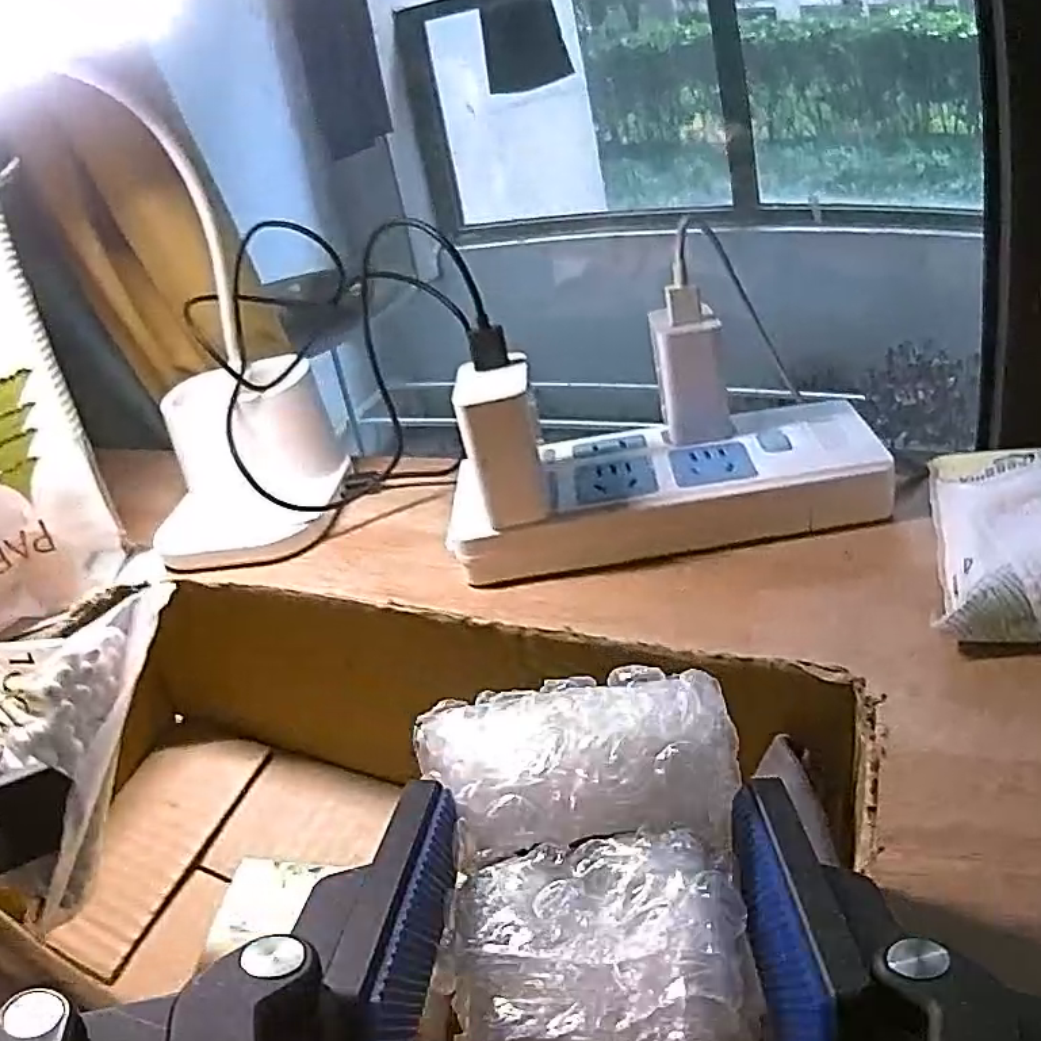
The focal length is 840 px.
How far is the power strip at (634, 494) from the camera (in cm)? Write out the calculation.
True size ≈ 19.0 cm
Opposite edges: (448, 525), (889, 453)
Size in the image = √((889 - 448)² + (525 - 453)²) = 447 px
Depth = focal length · true size / size in the image = 840 · 19.0 / 447 = 35.7 cm
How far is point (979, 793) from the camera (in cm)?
22.2
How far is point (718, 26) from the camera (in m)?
0.380
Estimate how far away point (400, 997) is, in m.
0.079
